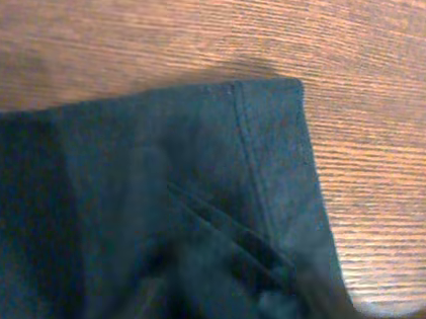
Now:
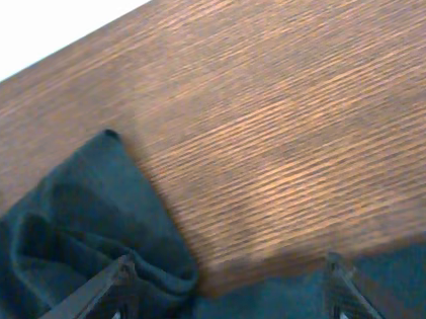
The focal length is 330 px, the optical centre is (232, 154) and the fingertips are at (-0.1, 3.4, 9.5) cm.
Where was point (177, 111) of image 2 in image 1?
[369, 104]
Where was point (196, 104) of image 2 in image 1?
[391, 108]
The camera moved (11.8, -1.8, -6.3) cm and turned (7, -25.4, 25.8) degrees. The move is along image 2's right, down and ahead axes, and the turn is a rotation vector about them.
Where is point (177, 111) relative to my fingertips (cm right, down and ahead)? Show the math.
Match in image 1: (369, 104)
Lens distortion: small
Corrected for the turn = (369, 104) rotated by (-7, 25.4, -25.8) degrees = (539, 24)
Disparity in x = 539 - 177 = 362 px
Pixels from centre = 539 - 232 = 307 px
Depth = (focal length * move right - pixels from centre * move ahead) / disparity = (330 * 11.8 - 307 * (-6.3)) / 362 = (3894 - (-1934.1)) / 362 = 5828.1 / 362 = 16.1 cm
Right of the camera = (x - centre x) * depth / focal length = (177 - 232) * 16.1 / 330 = -2.7 cm
Down from the camera = (y - centre y) * depth / focal length = (111 - 154) * 16.1 / 330 = -2.1 cm
Offset = (right, down, depth) - fingertips = (-2.7, -2.1, 16.1) - (-0.1, 3.4, 9.5) = (-2.6, -5.5, 6.6) cm
Between the fingers? no
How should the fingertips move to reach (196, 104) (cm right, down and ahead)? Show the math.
Match in image 1: (391, 108)
Lens distortion: small
Corrected for the turn = (391, 108) rotated by (-7, 25.4, -25.8) degrees = (577, 11)
Disparity in x = 577 - 196 = 381 px
Pixels from centre = 577 - 232 = 345 px
Depth = (focal length * move right - pixels from centre * move ahead) / disparity = (330 * 11.8 - 345 * (-6.3)) / 381 = (3894 - (-2173.5)) / 381 = 6067.5 / 381 = 15.9 cm
Right of the camera = (x - centre x) * depth / focal length = (196 - 232) * 15.9 / 330 = -1.7 cm
Down from the camera = (y - centre y) * depth / focal length = (104 - 154) * 15.9 / 330 = -2.4 cm
Offset = (right, down, depth) - fingertips = (-1.7, -2.4, 15.9) - (-0.1, 3.4, 9.5) = (-1.6, -5.8, 6.4) cm
Between the fingers? no
